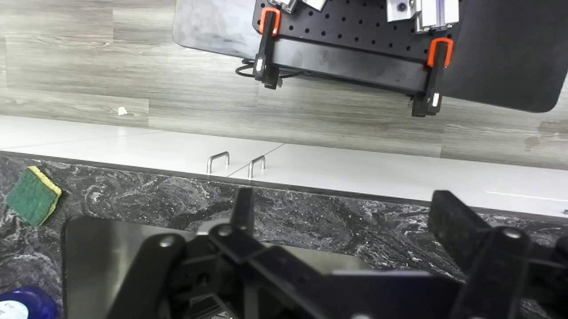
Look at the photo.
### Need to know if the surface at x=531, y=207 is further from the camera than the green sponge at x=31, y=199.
no

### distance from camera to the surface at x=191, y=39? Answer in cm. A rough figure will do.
roughly 55 cm

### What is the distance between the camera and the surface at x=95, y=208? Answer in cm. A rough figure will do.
roughly 54 cm

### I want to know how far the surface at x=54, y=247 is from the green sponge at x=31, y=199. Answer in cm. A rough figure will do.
roughly 10 cm

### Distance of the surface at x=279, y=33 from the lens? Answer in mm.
roughly 502 mm

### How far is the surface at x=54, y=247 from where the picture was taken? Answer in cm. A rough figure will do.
roughly 59 cm

